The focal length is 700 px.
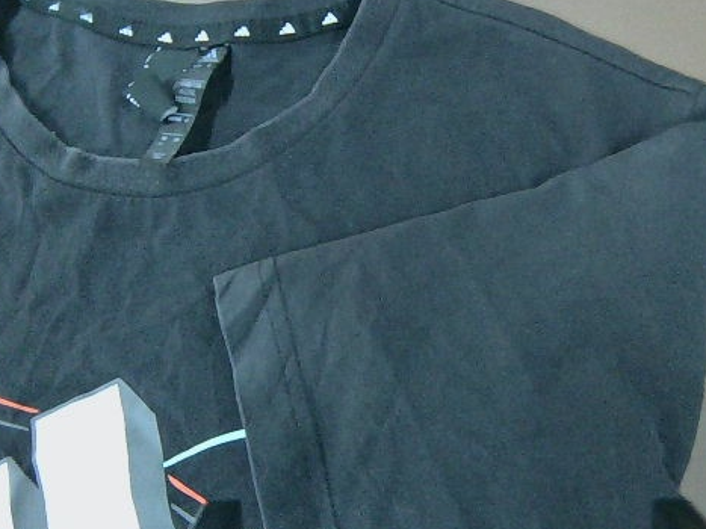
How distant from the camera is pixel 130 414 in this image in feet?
0.888

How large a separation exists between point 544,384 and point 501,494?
0.040m

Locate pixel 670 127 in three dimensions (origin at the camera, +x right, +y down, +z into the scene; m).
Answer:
(0.120, -0.052, 0.258)

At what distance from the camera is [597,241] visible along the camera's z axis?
251mm

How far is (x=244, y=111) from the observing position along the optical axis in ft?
0.991

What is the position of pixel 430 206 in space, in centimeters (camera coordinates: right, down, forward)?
(3.0, -2.3, 27.3)

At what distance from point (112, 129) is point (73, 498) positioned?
15.2 cm

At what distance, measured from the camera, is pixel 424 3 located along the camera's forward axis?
0.291 meters

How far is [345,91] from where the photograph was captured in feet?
0.951

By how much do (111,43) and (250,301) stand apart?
5.63 inches

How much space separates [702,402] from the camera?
0.229 metres

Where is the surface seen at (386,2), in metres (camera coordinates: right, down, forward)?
(0.014, -0.110, 0.292)

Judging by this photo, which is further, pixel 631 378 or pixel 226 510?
pixel 631 378

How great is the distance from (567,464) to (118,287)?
184 mm

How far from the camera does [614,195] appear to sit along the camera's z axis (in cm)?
25.4

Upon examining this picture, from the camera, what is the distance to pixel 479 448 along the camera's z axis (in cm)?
24.0

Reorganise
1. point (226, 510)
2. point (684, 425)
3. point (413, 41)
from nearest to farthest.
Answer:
1. point (226, 510)
2. point (684, 425)
3. point (413, 41)

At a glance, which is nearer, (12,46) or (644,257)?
(644,257)

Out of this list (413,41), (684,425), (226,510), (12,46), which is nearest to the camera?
(226,510)

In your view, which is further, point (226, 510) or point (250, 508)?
point (250, 508)

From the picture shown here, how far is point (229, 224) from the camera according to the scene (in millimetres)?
285

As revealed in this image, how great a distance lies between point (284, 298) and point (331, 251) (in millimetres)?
25

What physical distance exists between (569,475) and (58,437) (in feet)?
0.622
